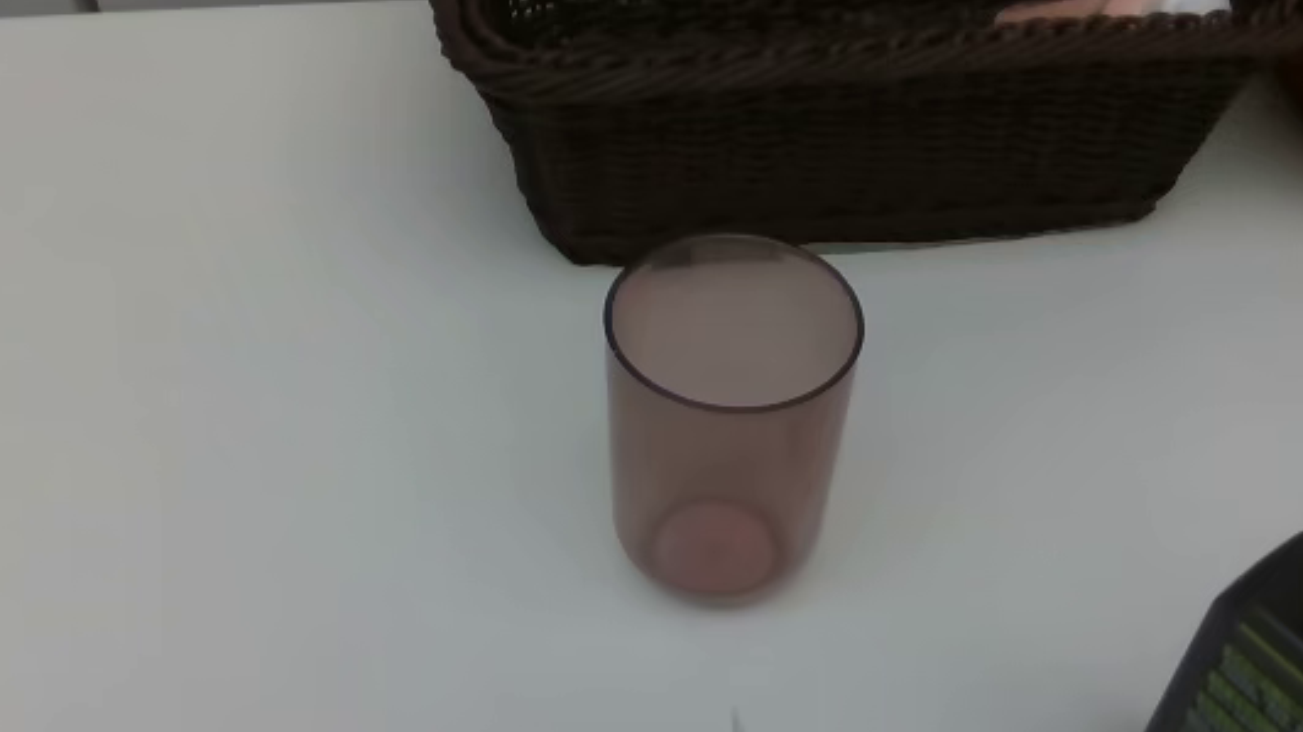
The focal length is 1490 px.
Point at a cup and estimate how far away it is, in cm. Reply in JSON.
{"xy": [731, 424], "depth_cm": 38.0}
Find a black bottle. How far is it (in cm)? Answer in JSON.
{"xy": [1301, 684], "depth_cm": 33.5}
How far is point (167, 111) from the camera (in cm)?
60.9
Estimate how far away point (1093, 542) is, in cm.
47.9
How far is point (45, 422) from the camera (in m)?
0.500
